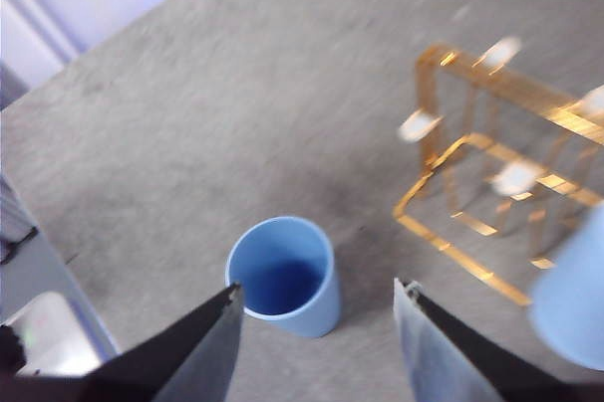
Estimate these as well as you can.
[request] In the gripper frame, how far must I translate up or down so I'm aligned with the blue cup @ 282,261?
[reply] 116 mm down
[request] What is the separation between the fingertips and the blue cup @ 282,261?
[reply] approx. 277 mm
